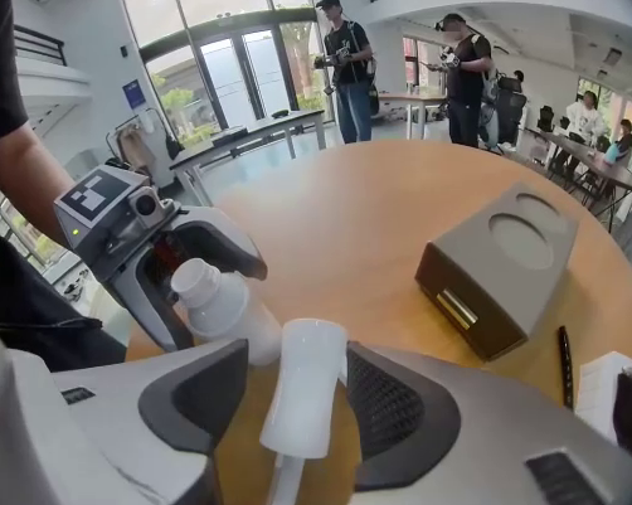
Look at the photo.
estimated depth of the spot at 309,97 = 458 cm
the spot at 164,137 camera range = 307 cm
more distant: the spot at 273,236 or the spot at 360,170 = the spot at 360,170
